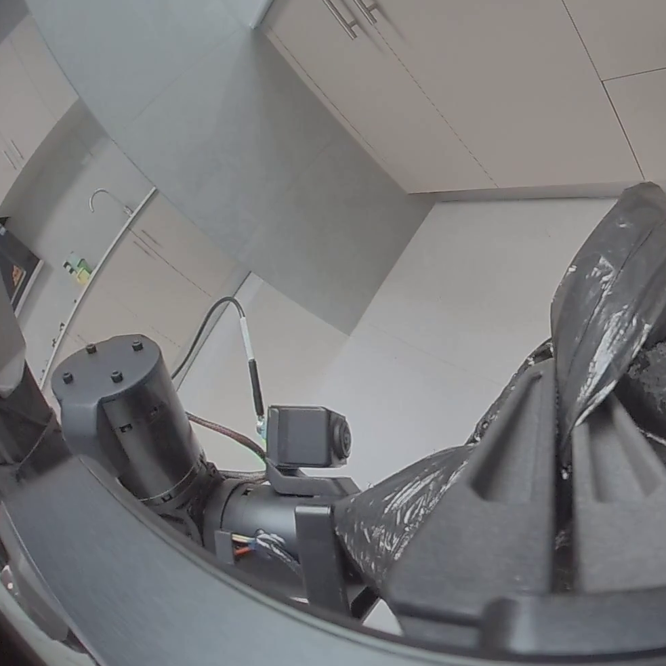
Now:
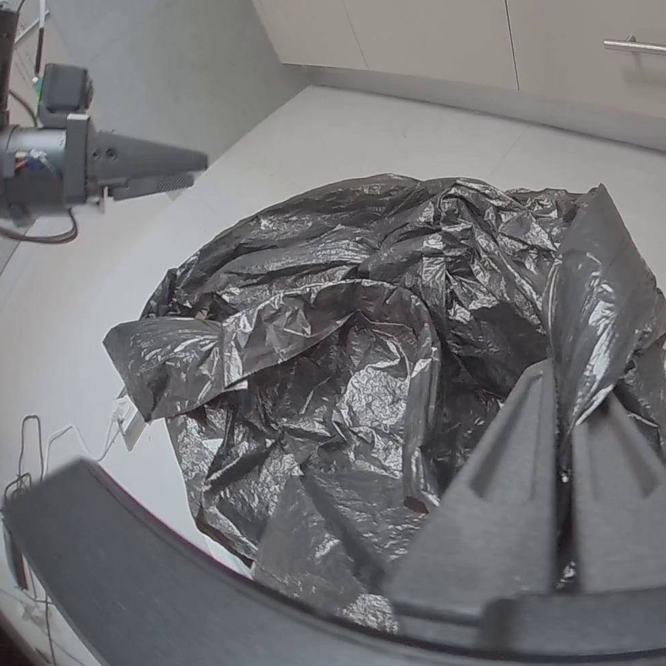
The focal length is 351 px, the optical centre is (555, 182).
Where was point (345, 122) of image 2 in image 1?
[488, 234]
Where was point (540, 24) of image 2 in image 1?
[653, 130]
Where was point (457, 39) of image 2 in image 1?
[580, 154]
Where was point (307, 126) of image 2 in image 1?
[453, 245]
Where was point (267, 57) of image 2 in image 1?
[394, 194]
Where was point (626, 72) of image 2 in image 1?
out of view
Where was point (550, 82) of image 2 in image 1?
out of view
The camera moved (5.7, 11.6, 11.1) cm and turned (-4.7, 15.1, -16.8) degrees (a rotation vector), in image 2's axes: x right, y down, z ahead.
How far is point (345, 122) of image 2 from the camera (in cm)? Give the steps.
Match in image 1: (488, 234)
Lens distortion: too large to triangulate
Estimated depth: about 75.1 cm
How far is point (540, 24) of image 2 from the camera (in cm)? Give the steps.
Match in image 1: (653, 130)
Lens distortion: too large to triangulate
Estimated depth: about 45.9 cm
